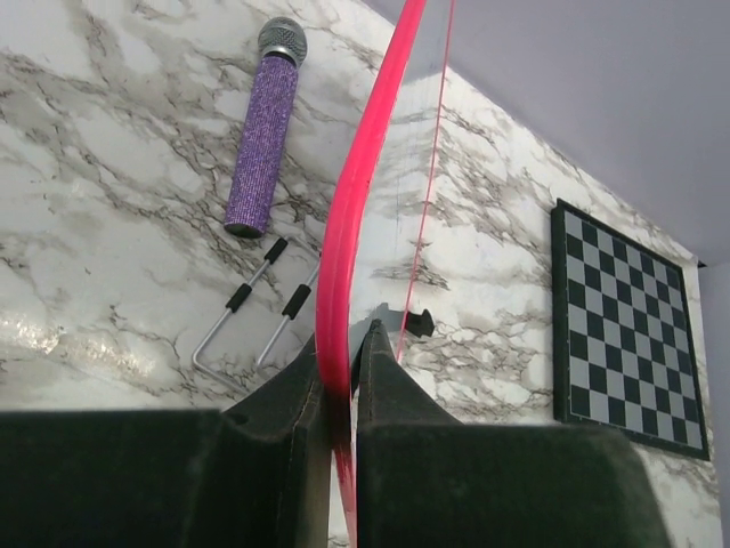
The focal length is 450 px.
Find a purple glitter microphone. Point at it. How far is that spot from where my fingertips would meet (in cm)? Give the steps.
Where the fingertips would meet: pixel (349, 335), depth ≈ 14.9 cm
Purple glitter microphone: pixel (282, 42), depth ≈ 44.4 cm
Forward = object depth - fingertip depth = 44.4 - 14.9 = 29.5 cm
Right of the fingertips ≈ -8.0 cm
Down from the fingertips ≈ -25.5 cm
Total distance = √(forward² + right² + down²) = √(29.5² + (-8.0)² + (-25.5)²) = 39.8 cm
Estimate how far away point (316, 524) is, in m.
0.068
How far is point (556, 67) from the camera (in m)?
0.605
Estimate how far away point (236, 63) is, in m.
0.460
